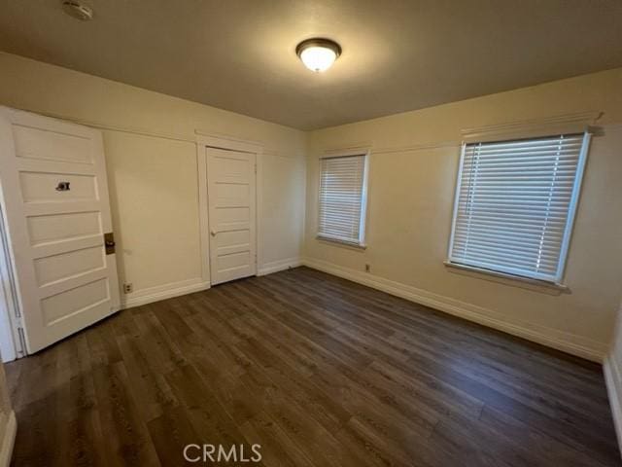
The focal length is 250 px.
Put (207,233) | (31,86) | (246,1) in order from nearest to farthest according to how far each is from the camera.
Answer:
(246,1) < (31,86) < (207,233)

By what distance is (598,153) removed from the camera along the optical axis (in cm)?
215

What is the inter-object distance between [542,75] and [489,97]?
48 centimetres

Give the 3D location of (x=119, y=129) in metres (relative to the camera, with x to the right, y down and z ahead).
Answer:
(-2.12, -1.14, 2.71)

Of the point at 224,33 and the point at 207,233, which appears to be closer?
the point at 224,33

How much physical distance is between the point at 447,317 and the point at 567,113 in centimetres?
235

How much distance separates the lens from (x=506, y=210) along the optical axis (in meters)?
2.63

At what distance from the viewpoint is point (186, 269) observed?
3416mm

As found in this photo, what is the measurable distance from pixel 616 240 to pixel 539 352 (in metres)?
1.20

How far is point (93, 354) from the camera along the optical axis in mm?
2145

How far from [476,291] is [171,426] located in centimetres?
317

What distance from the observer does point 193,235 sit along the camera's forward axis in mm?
3430

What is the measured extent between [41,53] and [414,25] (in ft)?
10.1

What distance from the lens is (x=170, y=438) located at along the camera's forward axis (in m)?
1.44

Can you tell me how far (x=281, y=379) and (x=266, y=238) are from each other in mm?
2709

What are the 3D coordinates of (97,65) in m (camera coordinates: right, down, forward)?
(-2.02, -1.59, 2.32)

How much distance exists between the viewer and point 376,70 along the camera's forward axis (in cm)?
228

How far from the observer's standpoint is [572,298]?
2.34 m

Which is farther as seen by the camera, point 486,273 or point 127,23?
point 486,273

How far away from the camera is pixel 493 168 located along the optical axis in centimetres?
268

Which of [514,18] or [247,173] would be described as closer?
[514,18]

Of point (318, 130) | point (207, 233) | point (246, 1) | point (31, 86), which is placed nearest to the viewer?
point (246, 1)

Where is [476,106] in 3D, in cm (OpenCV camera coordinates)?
(186, -142, 275)
